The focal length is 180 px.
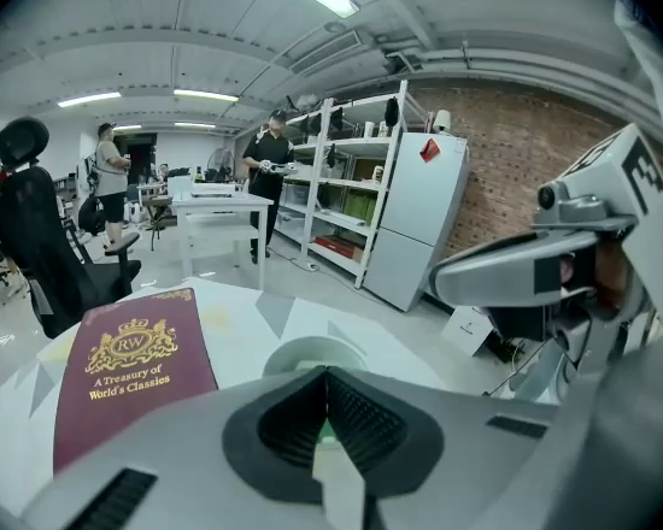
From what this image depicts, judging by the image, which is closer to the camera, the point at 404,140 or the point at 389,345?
the point at 389,345

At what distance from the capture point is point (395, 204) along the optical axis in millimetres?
1478

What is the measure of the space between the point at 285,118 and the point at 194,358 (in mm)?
2183

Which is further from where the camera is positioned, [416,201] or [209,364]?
[416,201]

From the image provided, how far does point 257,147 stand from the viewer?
1598mm

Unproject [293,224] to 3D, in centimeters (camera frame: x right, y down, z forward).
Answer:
(-53.6, -58.0, 251.8)

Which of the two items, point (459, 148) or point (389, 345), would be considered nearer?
point (389, 345)

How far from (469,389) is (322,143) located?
2.641 metres

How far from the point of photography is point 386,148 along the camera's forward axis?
1.558 metres

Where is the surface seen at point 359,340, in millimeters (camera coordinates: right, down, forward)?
(41, 107, 243)

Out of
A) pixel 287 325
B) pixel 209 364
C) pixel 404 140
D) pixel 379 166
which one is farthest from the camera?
pixel 379 166

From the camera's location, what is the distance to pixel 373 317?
1.497m

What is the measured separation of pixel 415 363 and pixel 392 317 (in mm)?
1436

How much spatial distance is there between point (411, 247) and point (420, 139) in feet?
2.876

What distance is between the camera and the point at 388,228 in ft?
5.140

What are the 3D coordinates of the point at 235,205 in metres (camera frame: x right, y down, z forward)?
(-0.565, -0.364, 0.977)

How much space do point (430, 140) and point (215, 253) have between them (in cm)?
252.4

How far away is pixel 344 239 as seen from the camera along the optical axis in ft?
8.194

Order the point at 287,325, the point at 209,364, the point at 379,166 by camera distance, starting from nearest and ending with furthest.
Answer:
the point at 209,364 < the point at 287,325 < the point at 379,166

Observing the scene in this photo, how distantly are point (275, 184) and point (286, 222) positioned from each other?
72.2cm

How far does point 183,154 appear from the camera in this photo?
13.002 feet

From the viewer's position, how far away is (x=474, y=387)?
36.29 inches

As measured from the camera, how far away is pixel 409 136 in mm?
1261
